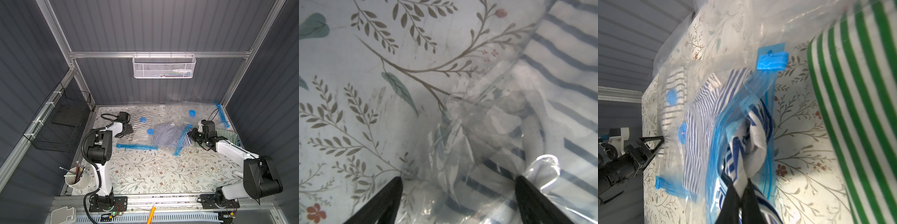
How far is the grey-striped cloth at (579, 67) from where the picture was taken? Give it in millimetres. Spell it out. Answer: Ninety-two millimetres.
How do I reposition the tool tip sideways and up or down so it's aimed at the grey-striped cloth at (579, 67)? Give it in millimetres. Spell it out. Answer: Right by ninety millimetres and up by seventy-four millimetres.
